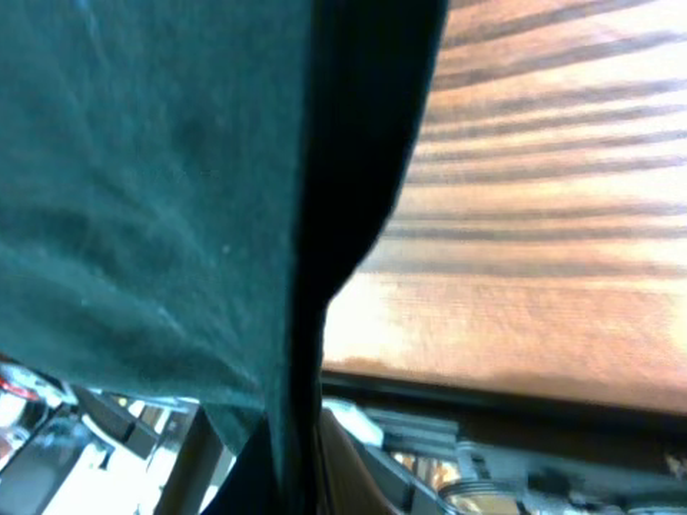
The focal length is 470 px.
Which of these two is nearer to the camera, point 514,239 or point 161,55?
point 161,55

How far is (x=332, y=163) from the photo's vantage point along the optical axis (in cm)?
12.2

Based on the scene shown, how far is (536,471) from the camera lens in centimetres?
20.7

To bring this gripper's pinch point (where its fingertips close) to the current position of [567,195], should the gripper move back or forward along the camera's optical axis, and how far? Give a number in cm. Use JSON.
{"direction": "forward", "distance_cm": 3.2}

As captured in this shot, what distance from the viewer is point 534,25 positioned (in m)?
0.10

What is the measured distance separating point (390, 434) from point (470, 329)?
8.8cm

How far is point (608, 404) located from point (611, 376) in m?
0.02

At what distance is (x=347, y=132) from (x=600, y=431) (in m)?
0.17

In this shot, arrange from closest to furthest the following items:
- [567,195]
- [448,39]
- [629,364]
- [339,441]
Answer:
1. [339,441]
2. [448,39]
3. [567,195]
4. [629,364]

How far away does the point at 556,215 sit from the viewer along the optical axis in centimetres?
13.2

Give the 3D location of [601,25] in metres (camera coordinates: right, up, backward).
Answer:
(0.050, 0.045, -0.094)

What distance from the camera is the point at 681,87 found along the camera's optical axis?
0.326ft

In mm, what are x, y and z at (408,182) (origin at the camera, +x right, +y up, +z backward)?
(18, 22, -135)

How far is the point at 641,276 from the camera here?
0.14 meters

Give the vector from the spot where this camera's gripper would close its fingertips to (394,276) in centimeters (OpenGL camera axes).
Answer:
(2.6, 2.7, -7.7)

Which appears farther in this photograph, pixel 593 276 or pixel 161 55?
pixel 593 276

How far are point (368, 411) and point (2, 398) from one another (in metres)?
0.31

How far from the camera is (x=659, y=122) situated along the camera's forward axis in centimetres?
10.6

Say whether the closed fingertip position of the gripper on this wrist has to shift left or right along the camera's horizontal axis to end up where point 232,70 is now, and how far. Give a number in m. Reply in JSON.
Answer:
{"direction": "left", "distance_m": 0.019}

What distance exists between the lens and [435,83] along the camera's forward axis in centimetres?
11.0

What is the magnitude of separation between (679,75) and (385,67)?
59mm

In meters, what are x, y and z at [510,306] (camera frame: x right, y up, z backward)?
(0.058, -0.017, -0.168)

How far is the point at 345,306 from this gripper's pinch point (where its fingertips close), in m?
0.10

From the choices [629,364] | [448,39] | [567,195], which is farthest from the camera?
[629,364]

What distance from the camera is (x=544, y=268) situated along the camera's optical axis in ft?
0.49

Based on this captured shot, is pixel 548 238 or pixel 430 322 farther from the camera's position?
pixel 430 322
